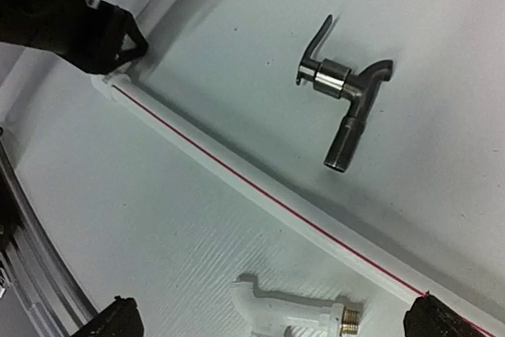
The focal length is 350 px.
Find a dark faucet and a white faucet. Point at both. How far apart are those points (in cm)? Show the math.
Dark faucet: pixel (346, 91), depth: about 28.6 cm
White faucet: pixel (281, 322), depth: about 24.8 cm
Gap in the image plane: about 19.3 cm
Depth gap = 28.6 - 24.8 = 3.8 cm
Straight-line distance = sqrt(gap in the image plane^2 + depth gap^2) = sqrt(19.3^2 + 3.8^2) = 19.7 cm
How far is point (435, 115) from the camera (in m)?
0.275
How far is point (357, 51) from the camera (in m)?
0.309
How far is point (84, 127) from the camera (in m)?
0.374
